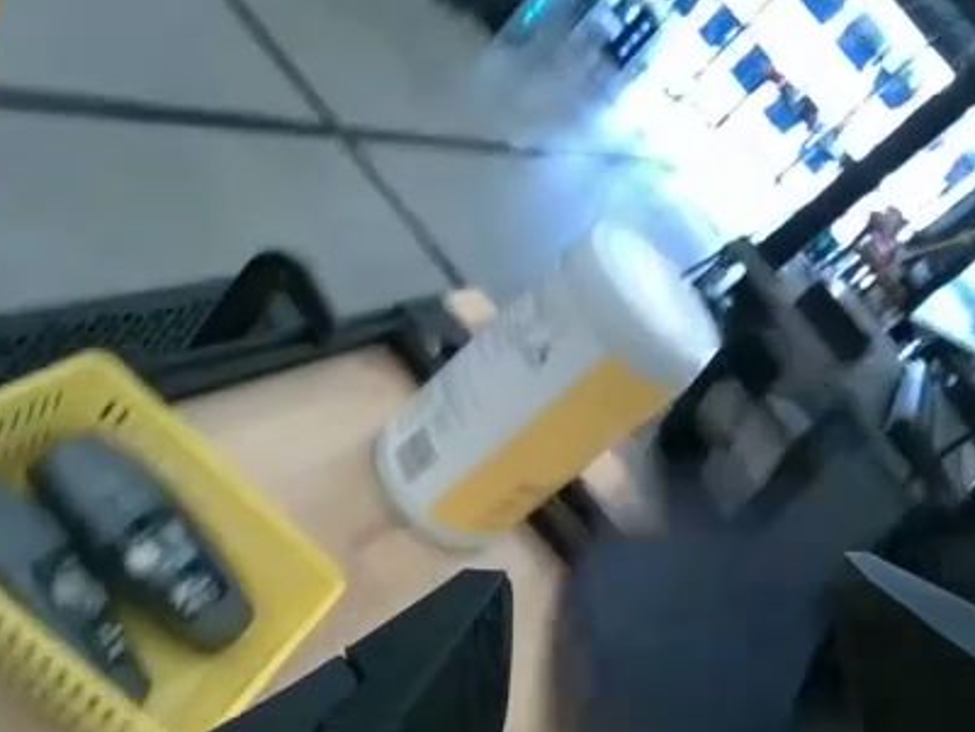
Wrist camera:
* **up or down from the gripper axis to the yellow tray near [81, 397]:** Down.
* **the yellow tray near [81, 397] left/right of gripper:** Left.
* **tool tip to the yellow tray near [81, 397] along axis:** 228 mm.
